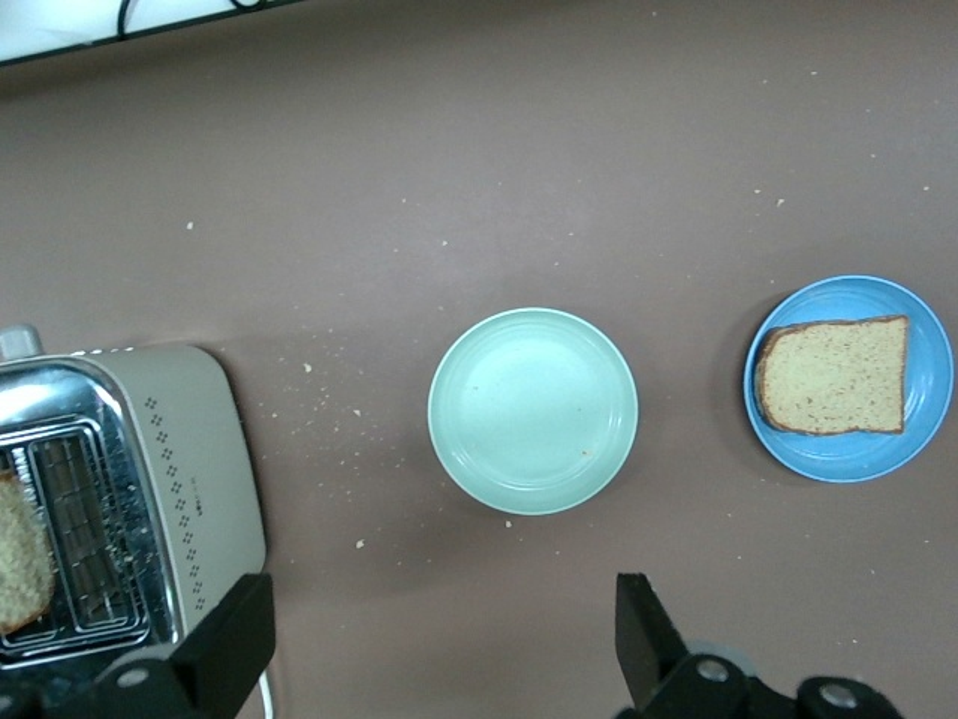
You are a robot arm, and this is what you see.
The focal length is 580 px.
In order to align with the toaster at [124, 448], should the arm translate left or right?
Left

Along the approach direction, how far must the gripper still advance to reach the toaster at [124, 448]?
23.2 centimeters

